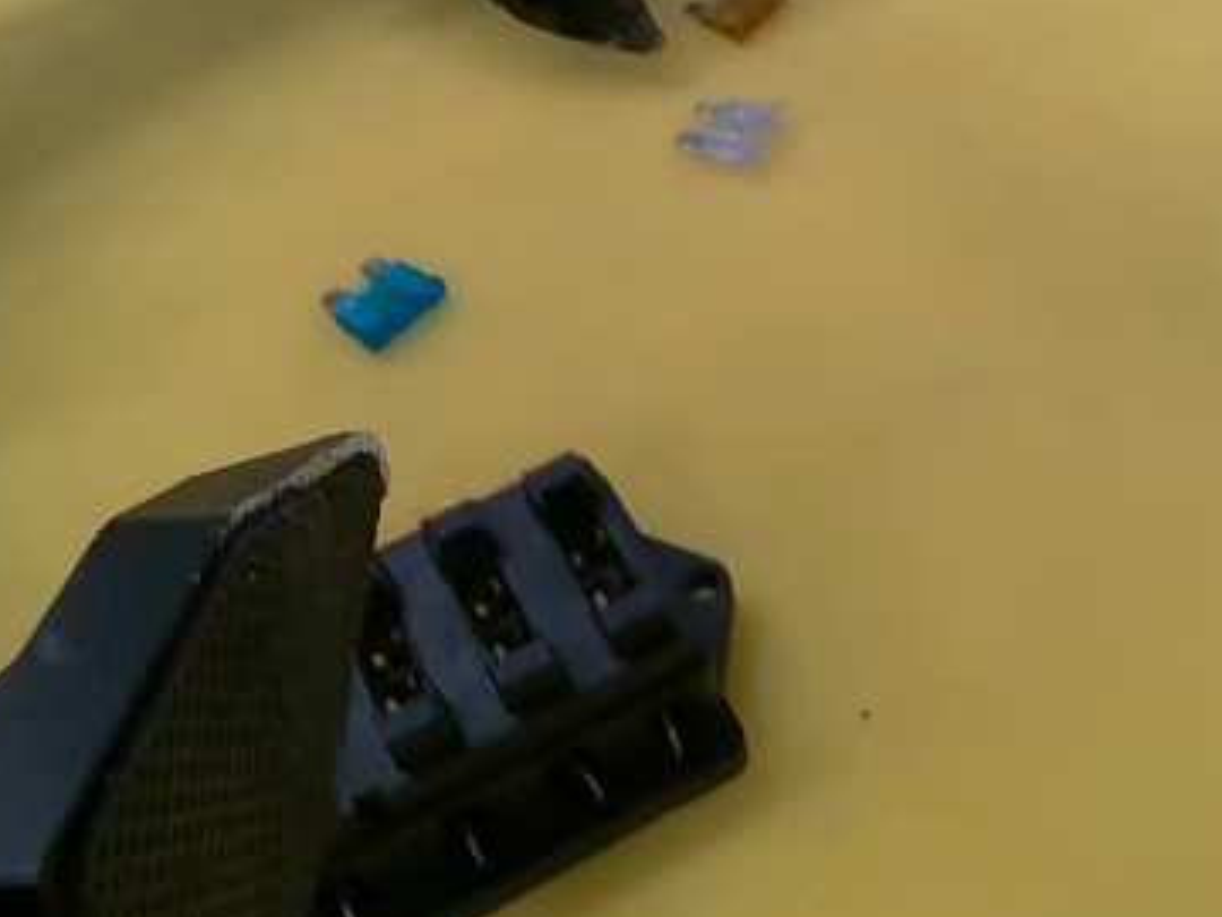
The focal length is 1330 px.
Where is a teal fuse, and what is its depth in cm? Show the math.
Position in the image: (371, 314)
Edges: (344, 332), (419, 268)
Size in pixels = √((419 − 344)² + (332 − 268)²) = 99 px
Actual size ≈ 1.9 cm
Distance = focal length × actual size ÷ size in pixels = 1330 × 1.9 ÷ 99 = 25.5 cm
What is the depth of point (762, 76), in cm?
30.3
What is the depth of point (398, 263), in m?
0.264
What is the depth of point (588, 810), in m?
0.185
